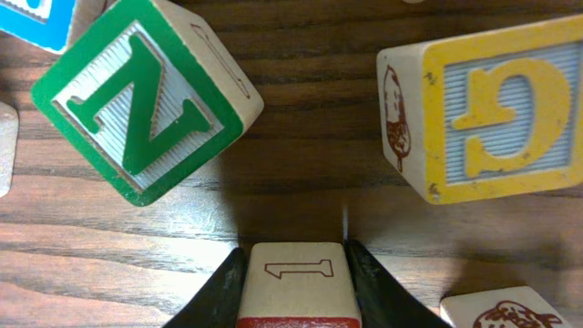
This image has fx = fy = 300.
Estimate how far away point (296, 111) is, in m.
0.083
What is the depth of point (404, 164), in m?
0.066
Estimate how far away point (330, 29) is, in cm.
7.6
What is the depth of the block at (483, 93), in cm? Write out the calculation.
True size ≈ 3.0 cm
Opposite edges: (475, 34), (499, 196)
Apparent size = √((499 − 475)² + (196 − 34)²) = 164 px
Depth = focal length × true size / apparent size = 300 × 3.0 / 164 = 5.5 cm
